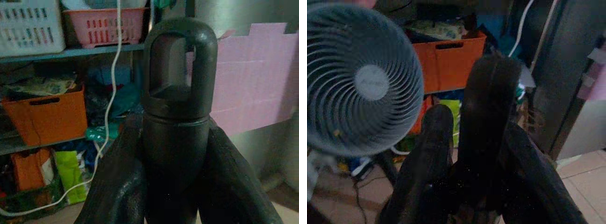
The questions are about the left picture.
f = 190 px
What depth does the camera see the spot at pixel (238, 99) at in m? 0.736 m
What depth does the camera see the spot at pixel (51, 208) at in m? 0.948 m
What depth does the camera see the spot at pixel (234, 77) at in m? 0.684 m
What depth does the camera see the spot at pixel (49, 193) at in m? 0.890 m
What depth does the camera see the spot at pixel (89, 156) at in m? 0.935 m
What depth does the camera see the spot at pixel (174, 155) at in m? 0.060 m
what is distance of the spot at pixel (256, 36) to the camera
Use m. 0.653 m
